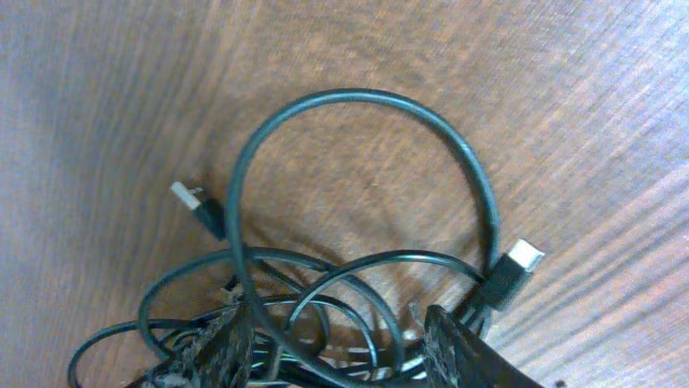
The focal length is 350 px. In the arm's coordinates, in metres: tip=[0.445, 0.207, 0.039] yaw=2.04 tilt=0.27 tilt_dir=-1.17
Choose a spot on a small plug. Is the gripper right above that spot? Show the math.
Small plug: at (205, 206)
Where the gripper would land: (373, 236)
Error right in the image ≈ -0.069 m
Error up in the image ≈ 0.008 m
Image right, in the arm's axes = (cos(yaw), sin(yaw)) = (cos(2.04), sin(2.04)) = (-0.452, 0.892)
Image up, in the arm's axes = (-sin(yaw), cos(yaw)) = (-0.892, -0.452)
Move = error right · image right + error up · image up = -0.069 · (-0.452, 0.892) + 0.008 · (-0.892, -0.452) = (0.024, -0.065) m
Goal = tip + move = (0.445, 0.207) + (0.024, -0.065) = (0.469, 0.142) m
Distance to move = √(0.024² + (-0.065)²) = 0.069 m
Lined up (within 0.02 m)? 0.069 ≥ 0.02, so no
